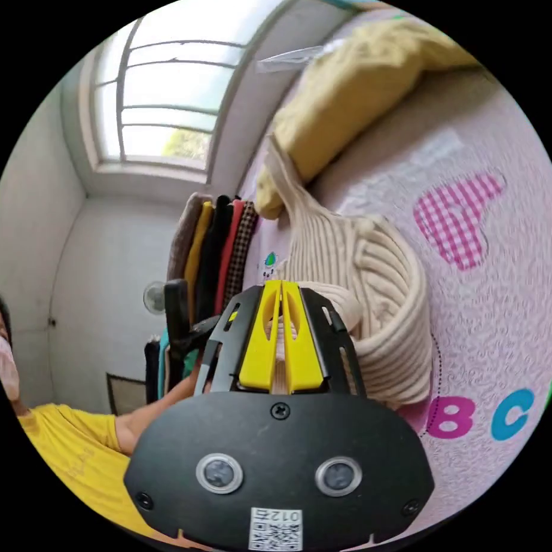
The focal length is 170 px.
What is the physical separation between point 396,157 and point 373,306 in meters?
0.176

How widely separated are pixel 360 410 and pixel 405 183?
19.9 centimetres

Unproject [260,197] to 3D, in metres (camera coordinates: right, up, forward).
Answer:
(-0.041, 0.208, 0.415)

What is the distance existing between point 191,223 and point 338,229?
1.884 feet

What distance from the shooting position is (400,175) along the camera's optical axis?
0.134 meters

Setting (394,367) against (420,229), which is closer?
(394,367)

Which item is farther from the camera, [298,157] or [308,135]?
[298,157]

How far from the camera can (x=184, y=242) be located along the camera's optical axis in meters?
0.593

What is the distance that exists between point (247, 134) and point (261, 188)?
4.733 ft

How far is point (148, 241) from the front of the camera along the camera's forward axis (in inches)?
73.06

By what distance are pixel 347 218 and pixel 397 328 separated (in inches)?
6.00

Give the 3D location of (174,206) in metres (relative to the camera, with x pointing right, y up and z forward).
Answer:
(-1.511, 1.038, 2.117)

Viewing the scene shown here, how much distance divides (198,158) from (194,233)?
6.024ft

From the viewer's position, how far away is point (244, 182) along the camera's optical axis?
1.572m

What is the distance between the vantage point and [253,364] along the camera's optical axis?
0.064 metres

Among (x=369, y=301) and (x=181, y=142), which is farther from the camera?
(x=181, y=142)

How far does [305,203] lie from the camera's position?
0.267m

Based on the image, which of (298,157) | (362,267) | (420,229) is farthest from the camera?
(298,157)

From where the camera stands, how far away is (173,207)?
2.109 m

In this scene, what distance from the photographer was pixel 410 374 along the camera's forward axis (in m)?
0.078

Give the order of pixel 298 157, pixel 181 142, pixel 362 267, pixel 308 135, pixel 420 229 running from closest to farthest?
1. pixel 420 229
2. pixel 362 267
3. pixel 308 135
4. pixel 298 157
5. pixel 181 142

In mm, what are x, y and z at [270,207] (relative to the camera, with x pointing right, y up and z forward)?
(-13, 164, 383)

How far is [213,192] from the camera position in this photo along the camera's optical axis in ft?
6.534
